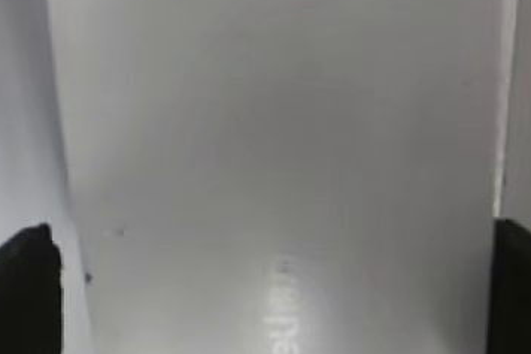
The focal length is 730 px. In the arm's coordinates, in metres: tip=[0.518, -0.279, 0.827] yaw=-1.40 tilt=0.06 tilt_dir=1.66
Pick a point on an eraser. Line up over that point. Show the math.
Eraser: at (275, 160)
Going straight down, the gripper lands at: (263, 271)
Error right in the picture ≈ 0.001 m
Error up in the picture ≈ 0.026 m
Picture right, in the arm's axes = (cos(yaw), sin(yaw)) = (cos(-1.40), sin(-1.40)) = (0.170, -0.985)
Picture up, in the arm's axes = (-sin(yaw), cos(yaw)) = (0.985, 0.170)
Move = error right × picture right + error up × picture up = 0.001 × (0.170, -0.985) + 0.026 × (0.985, 0.170) = (0.026, 0.003) m
Goal = tip + move = (0.518, -0.279) + (0.026, 0.003) = (0.544, -0.276) m
Length of the move = √(0.026² + 0.003²) = 0.026 m
Lined up before the move (within 0.02 m)? 0.026 ≥ 0.02, so no
